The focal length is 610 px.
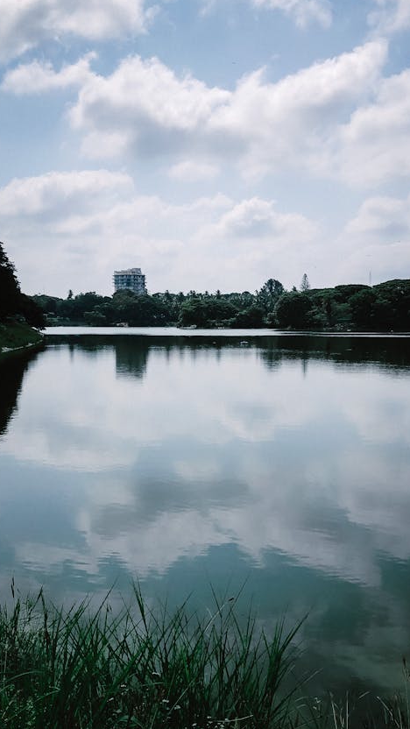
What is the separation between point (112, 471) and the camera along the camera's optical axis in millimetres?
17959

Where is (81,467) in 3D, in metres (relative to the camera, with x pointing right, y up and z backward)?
(-3.75, -3.12, -18.48)

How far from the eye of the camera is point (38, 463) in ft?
62.4

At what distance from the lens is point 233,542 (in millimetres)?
12387

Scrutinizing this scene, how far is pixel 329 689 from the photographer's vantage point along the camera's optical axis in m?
7.24

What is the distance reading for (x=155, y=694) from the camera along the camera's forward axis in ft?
17.4

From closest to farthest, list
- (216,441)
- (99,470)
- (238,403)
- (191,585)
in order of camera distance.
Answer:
(191,585), (99,470), (216,441), (238,403)

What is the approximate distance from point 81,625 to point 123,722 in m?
3.62

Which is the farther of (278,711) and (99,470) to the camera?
(99,470)

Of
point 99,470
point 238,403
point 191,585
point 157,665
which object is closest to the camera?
point 157,665

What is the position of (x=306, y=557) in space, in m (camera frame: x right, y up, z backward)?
(1.92, -3.66, -11.54)

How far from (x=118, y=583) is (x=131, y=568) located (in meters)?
0.67

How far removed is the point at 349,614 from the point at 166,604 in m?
2.78

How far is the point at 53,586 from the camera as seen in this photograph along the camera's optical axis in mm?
10140

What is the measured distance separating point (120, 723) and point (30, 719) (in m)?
0.77

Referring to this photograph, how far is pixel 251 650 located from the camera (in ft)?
26.5

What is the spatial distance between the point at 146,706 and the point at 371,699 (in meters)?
3.13

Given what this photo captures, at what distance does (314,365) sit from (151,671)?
1887 inches

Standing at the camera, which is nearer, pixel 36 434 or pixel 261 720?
pixel 261 720

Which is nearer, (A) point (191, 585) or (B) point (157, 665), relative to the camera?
(B) point (157, 665)

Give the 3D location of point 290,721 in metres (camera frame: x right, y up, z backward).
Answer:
(0.76, -3.18, -5.40)

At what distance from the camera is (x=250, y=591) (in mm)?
9940

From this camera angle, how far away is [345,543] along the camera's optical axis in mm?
12243
